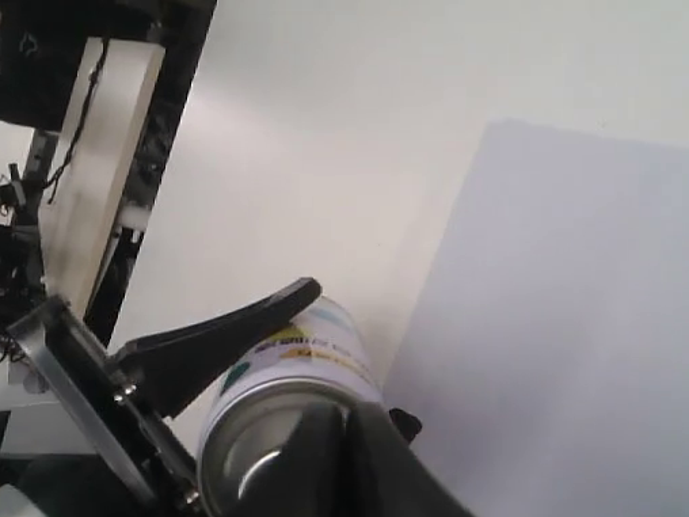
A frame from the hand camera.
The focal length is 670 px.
You're trying to reach the paper at <606, 353>. Move left or right?
[A] left
[B] right

B

Does the TCP fall short of the paper at <606, 353> after 200 millimeters along its heading?
[A] No
[B] Yes

A

